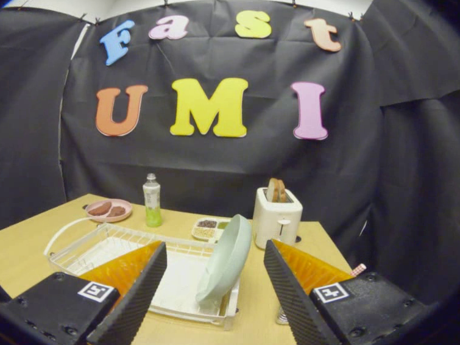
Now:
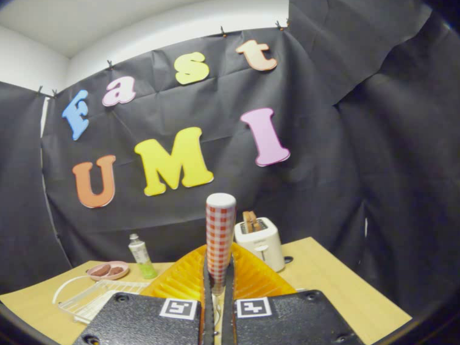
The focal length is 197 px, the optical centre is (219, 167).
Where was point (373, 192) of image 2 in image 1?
[383, 199]
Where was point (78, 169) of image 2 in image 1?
[104, 93]
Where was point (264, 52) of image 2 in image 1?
[331, 33]
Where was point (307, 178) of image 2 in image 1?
[333, 164]
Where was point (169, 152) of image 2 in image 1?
[208, 95]
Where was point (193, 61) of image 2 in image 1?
[257, 19]
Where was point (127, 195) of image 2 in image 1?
[150, 129]
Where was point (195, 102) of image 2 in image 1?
[248, 56]
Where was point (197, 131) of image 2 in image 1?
[243, 83]
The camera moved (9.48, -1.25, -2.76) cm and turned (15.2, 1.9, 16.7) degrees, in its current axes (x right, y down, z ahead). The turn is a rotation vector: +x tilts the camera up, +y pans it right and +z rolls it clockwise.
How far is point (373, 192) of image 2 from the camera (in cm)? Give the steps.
Same point in image 1: (383, 199)
Lens distortion: too large to triangulate
Depth by eye ≈ 69.4 cm
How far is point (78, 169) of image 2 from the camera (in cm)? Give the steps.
Same point in image 1: (104, 93)
Lens distortion: too large to triangulate
Depth by eye ≈ 91.1 cm
